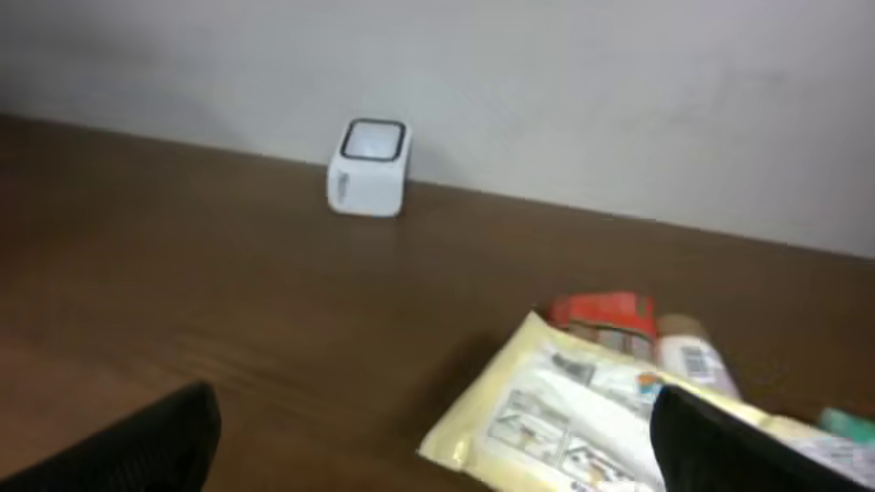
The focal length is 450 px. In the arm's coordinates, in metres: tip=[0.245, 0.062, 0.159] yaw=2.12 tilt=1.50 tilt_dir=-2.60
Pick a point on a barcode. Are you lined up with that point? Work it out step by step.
Barcode: pixel (693, 357)
Spot straight below the gripper: below the picture
Gap right in the picture ≈ 0.177 m
Gap up in the picture ≈ 0.152 m
Picture right, in the arm's axes = (cos(yaw), sin(yaw)) = (cos(2.12), sin(2.12)) = (-0.522, 0.853)
Picture up, in the arm's axes = (-sin(yaw), cos(yaw)) = (-0.853, -0.522)
Move = gap right × picture right + gap up × picture up = 0.177 × (-0.522, 0.853) + 0.152 × (-0.853, -0.522) = (-0.222, 0.072) m
Target = tip + move = (0.245, 0.062) + (-0.222, 0.072) = (0.023, 0.134) m
Length of the move = √((-0.222)² + 0.072²) = 0.233 m
Lined up (within 0.02 m)? 0.233 ≥ 0.02, so no
